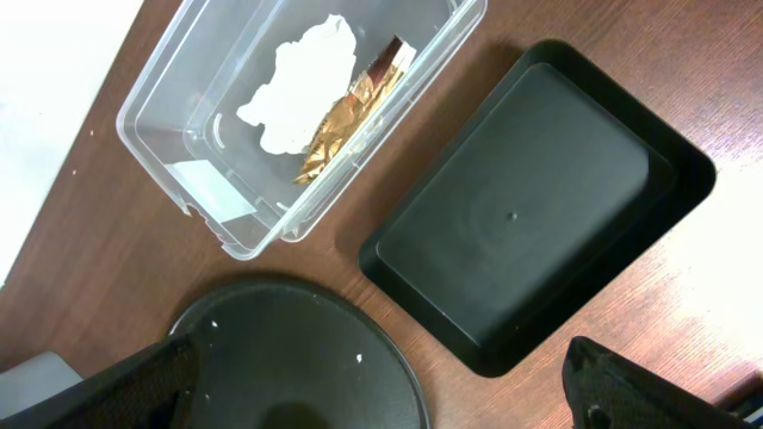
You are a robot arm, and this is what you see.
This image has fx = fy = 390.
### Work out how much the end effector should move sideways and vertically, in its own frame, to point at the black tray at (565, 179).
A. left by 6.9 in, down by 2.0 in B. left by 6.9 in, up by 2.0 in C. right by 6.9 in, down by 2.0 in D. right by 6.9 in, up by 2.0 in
C

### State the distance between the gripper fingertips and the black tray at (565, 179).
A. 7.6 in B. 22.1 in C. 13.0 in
C

